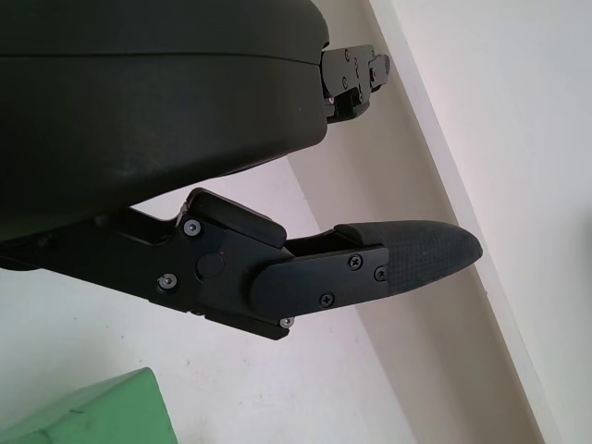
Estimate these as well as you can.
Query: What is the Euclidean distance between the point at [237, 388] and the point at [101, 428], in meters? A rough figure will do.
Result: about 0.16 m
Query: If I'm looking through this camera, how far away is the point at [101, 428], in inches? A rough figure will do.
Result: about 5 in
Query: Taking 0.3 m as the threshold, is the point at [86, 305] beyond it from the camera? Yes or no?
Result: no
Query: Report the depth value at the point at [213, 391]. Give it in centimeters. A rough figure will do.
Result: about 24 cm
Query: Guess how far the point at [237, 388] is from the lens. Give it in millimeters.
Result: about 262 mm
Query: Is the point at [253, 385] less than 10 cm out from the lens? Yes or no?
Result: no
